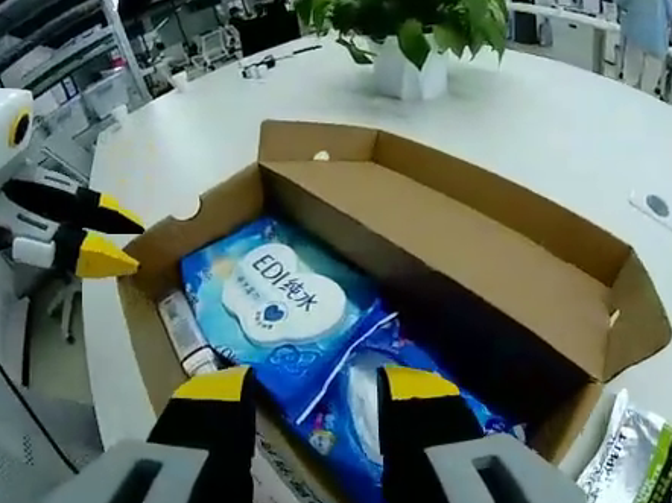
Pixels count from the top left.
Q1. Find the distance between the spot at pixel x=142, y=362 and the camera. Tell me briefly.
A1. 14.9 cm.

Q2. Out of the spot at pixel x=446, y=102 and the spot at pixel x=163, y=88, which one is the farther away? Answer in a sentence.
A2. My answer is the spot at pixel x=163, y=88.

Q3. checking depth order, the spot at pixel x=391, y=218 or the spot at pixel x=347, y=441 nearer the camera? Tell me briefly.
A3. the spot at pixel x=347, y=441

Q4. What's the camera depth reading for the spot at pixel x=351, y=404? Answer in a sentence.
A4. The depth is 15.2 cm.

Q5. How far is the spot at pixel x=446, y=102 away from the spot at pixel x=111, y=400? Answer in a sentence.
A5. That's roughly 63.1 cm.

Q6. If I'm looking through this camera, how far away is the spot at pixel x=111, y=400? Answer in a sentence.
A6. It's about 21.8 cm away.

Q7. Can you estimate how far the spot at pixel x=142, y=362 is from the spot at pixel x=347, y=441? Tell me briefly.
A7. Looks like 11.8 cm.

